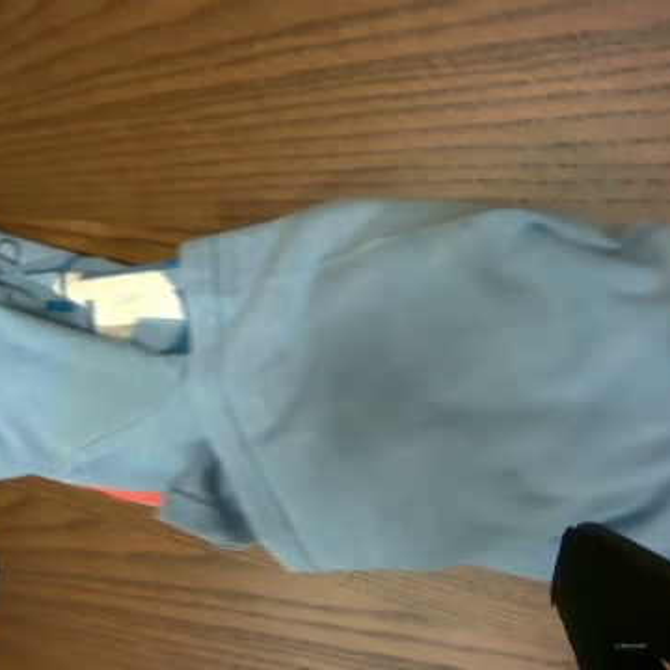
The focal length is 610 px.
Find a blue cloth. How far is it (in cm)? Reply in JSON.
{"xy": [442, 393], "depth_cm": 25.2}
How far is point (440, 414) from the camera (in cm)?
25.4
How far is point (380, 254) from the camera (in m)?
0.25
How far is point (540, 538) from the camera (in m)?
0.25
